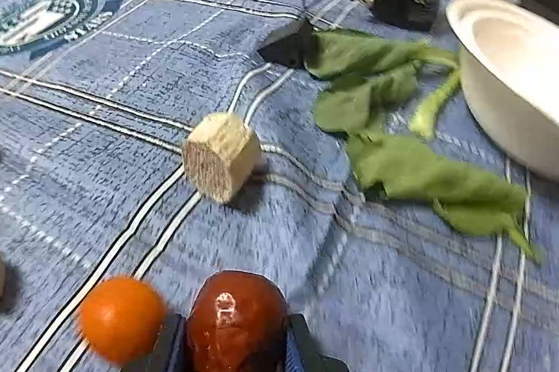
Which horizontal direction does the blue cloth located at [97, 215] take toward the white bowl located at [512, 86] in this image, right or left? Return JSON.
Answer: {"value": "right"}
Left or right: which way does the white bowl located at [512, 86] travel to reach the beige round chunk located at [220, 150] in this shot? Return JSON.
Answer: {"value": "left"}
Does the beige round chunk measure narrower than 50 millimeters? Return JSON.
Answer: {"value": true}
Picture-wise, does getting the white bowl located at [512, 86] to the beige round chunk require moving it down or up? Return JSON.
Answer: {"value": "down"}
